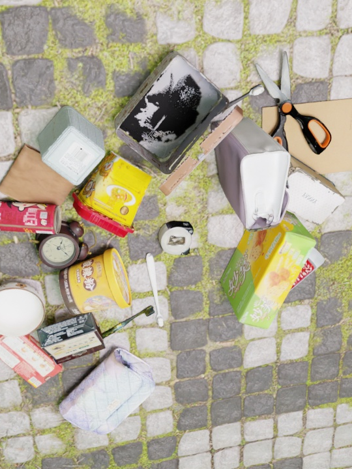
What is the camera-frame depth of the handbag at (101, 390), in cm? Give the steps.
Edge pixels: (142, 360), (77, 427)
Physical span across the line of sight ≈ 20.5 cm
Apparent span = √((142 − 77)² + (427 − 360)²) = 93 px
Focal length ≈ 600 px
Depth = focal length × physical span ÷ apparent span = 600 × 20.5 ÷ 93 = 132.3 cm
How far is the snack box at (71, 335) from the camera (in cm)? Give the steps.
Edge pixels: (41, 347), (99, 326)
Physical span across the line of sight ≈ 12.4 cm
Apparent span = √((99 − 41)² + (347 − 326)²) = 62 px
Depth = focal length × physical span ÷ apparent span = 600 × 12.4 ÷ 62 = 120.0 cm
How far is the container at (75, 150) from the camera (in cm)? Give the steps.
Edge pixels: (45, 125), (96, 166)
Physical span across the line of sight ≈ 11.1 cm
Apparent span = √((96 − 45)² + (166 − 125)²) = 65 px
Depth = focal length × physical span ÷ apparent span = 600 × 11.1 ÷ 65 = 102.5 cm
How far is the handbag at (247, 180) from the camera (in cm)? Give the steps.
Edge pixels: (247, 117), (248, 230)
Physical span across the line of sight ≈ 20.0 cm
Apparent span = √((248 − 247)² + (230 − 117)²) = 113 px
Depth = focal length × physical span ÷ apparent span = 600 × 20.0 ÷ 113 = 106.2 cm
